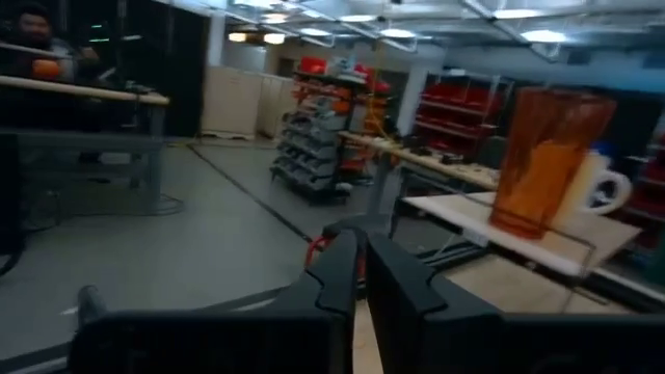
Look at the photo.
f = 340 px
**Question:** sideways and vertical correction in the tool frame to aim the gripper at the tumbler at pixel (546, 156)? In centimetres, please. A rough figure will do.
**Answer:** 22 right, 4 down

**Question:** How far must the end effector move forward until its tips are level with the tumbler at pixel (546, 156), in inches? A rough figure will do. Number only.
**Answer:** 10

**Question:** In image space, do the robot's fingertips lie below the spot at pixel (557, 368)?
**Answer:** no

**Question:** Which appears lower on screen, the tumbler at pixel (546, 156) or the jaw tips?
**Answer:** the jaw tips

